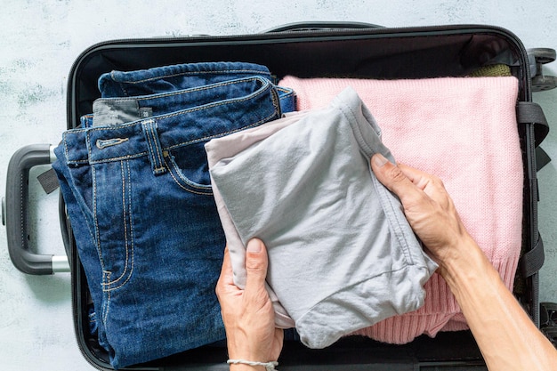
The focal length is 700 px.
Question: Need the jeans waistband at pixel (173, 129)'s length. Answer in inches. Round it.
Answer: 9

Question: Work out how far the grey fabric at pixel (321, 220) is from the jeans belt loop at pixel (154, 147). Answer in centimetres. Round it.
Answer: 18

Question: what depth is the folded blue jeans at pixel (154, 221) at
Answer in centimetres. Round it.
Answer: 72

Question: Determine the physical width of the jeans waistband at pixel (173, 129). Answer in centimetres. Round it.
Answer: 3

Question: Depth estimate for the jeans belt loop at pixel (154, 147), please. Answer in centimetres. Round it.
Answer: 71

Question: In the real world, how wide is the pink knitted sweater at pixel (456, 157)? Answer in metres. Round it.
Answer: 0.27

